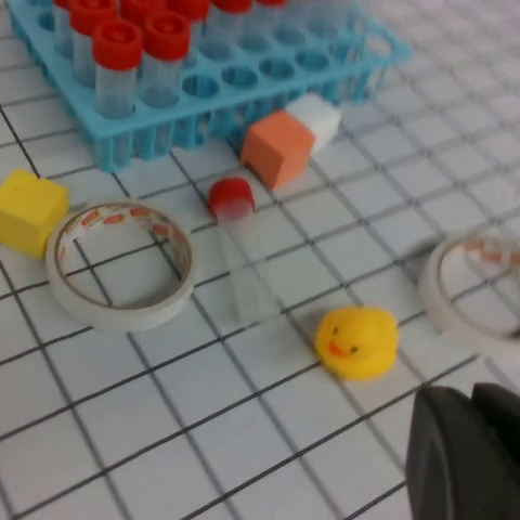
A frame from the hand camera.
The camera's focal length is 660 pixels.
A guess about which side of the yellow block @ <26, 206> the red cap @ <117, 49> is on turned out incorrect. Which side was guessed, right or left?
Left
In an unmirrored copy of the camera image, which side of the orange cube @ <276, 151> would the tape roll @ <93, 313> appear on: left or right?
Left
From the viewpoint of someone looking back toward the camera, is the yellow block @ <26, 206> left of the red cap @ <117, 49>?
No
With scissors working down from the picture's top, which of the yellow block @ <26, 206> or the tape roll do they reach first?
The yellow block
If this camera image were flipped horizontally twice, which side of the tape roll would the orange cube @ <276, 151> be on: right or left?
Right
